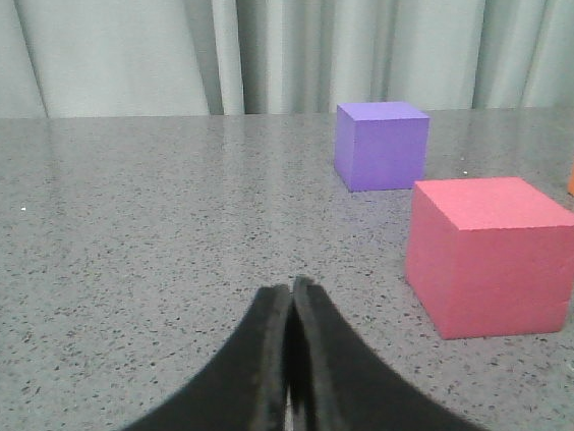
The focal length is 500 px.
Question: Say which is more distant from the camera: pixel (20, 77) or pixel (549, 295).
Answer: Pixel (20, 77).

Question: What is the depth value of pixel (124, 50)?
Answer: 59.7cm.

Question: Given pixel (69, 208) and pixel (184, 258), return the one closer to the camera.
Answer: Pixel (184, 258).

Question: What is the true 3D distance from pixel (151, 303) to pixel (549, 295)?
Answer: 19.8cm.

Question: From the camera, how far is pixel (302, 390)?
Answer: 9.3cm.

Question: what depth is pixel (151, 303) at
Answer: 26.8cm.

Question: How far would I have to move to get from pixel (184, 258) to pixel (69, 208) in a straight line?
Answer: 12.4cm.

